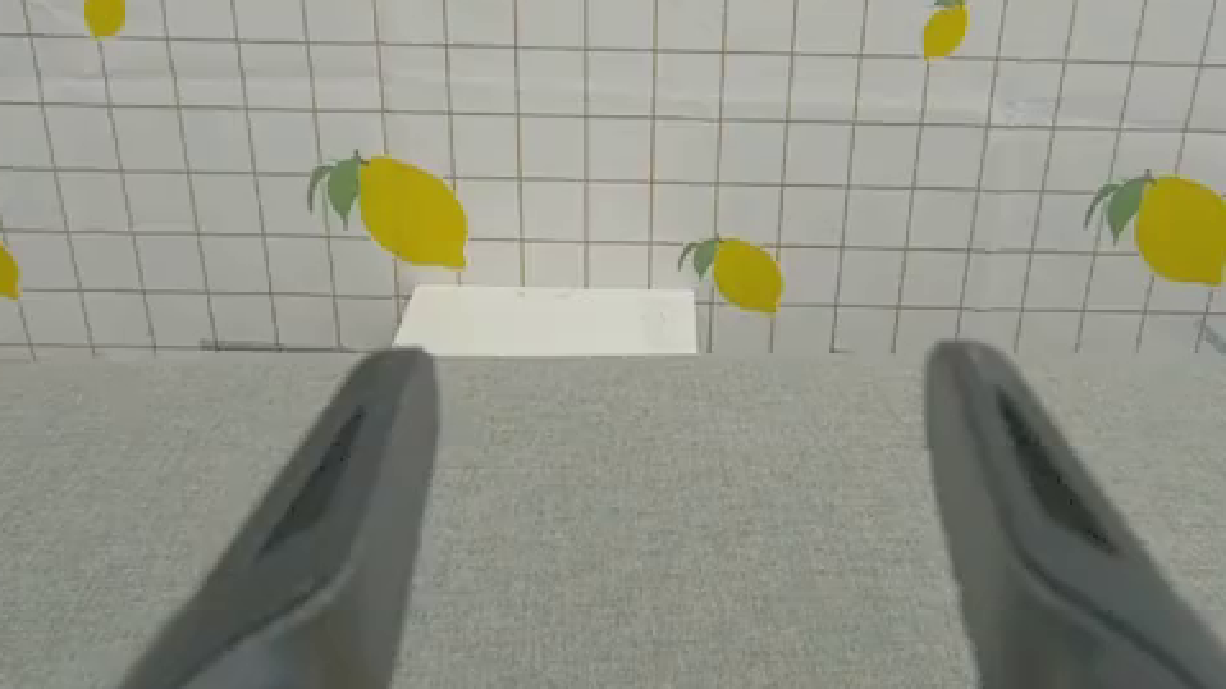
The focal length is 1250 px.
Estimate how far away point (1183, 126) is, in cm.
90.9
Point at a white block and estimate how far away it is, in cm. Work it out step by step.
Pixel: (549, 321)
Endpoints: (400, 321), (694, 321)
Span in the image = 694 - 400 = 294 px
Physical span ≈ 21.8 cm
Depth = focal length · physical span / span in the image = 1250 · 21.8 / 294 = 92.7 cm
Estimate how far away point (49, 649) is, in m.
0.31
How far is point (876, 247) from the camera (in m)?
0.96
